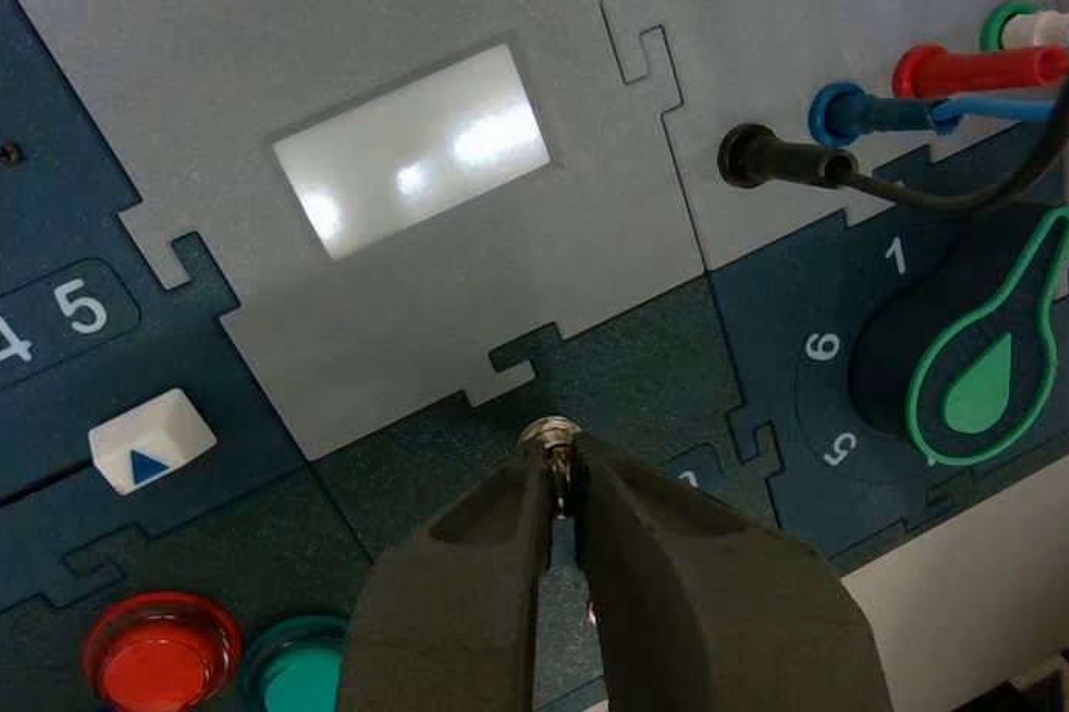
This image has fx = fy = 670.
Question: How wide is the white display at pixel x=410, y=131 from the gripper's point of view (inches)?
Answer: Roughly 1.0in.

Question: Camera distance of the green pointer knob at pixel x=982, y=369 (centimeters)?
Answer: Roughly 15.6cm.

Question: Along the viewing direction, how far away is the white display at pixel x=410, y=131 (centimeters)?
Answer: Roughly 12.8cm.

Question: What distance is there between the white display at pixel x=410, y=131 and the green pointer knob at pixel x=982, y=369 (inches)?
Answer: Roughly 5.6in.

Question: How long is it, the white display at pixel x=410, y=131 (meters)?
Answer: Roughly 0.049m.

